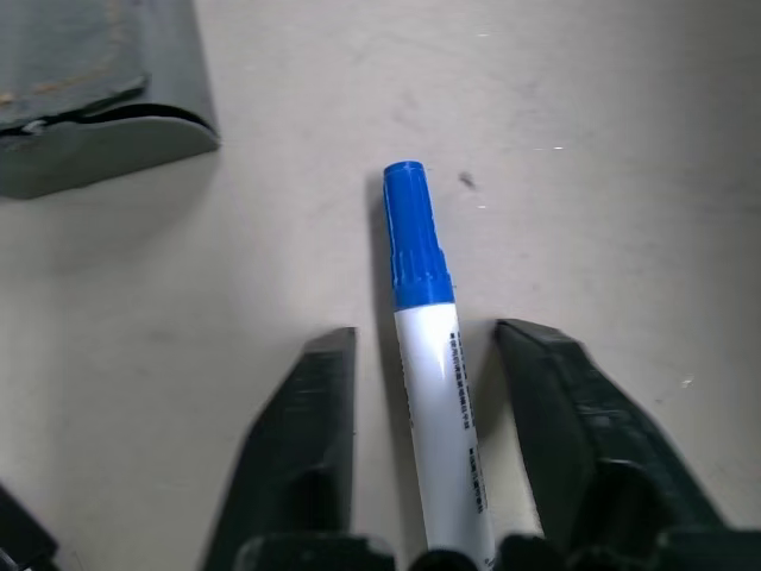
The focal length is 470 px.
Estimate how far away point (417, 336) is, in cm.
9.9
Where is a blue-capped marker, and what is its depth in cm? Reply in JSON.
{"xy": [450, 478], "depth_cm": 9.5}
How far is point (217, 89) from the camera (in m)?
0.119
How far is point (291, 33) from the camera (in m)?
0.120
